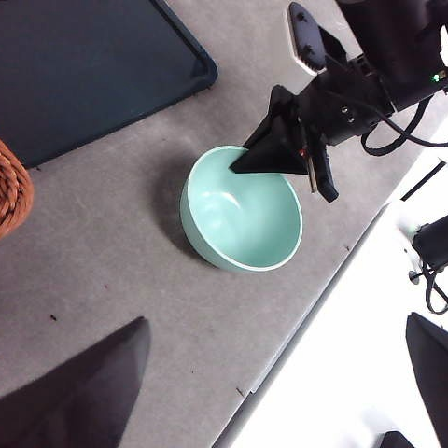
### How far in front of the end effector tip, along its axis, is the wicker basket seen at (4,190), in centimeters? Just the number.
15.5

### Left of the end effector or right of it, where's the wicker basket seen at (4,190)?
left

